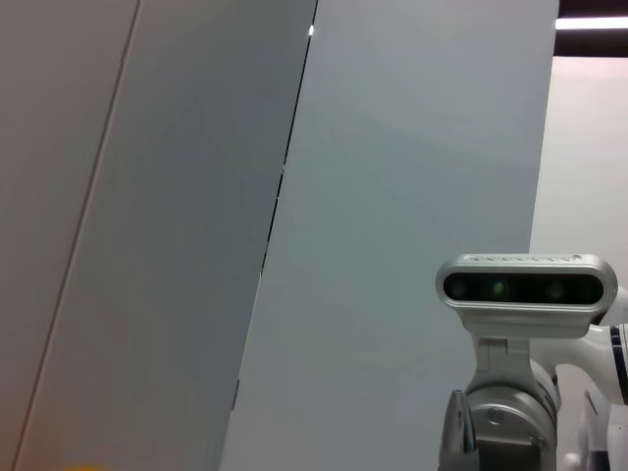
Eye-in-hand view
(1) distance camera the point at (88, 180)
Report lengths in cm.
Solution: 55.1cm
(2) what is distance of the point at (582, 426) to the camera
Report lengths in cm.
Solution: 199.2cm
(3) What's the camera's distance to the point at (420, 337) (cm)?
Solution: 88.6cm
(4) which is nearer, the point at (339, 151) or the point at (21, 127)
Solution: the point at (21, 127)
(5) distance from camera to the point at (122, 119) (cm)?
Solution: 58.3cm
